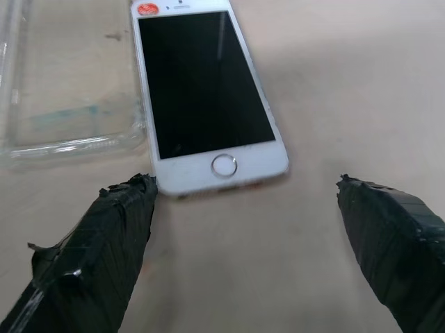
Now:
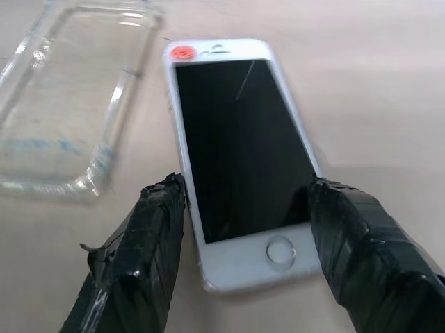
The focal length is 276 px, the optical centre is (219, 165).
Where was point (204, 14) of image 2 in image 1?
out of view
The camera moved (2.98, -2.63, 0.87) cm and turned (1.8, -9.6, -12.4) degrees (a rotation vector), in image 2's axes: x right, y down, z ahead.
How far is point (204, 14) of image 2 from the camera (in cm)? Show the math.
Match in image 1: out of view, so can't triangulate
Depth by eye: about 16.2 cm
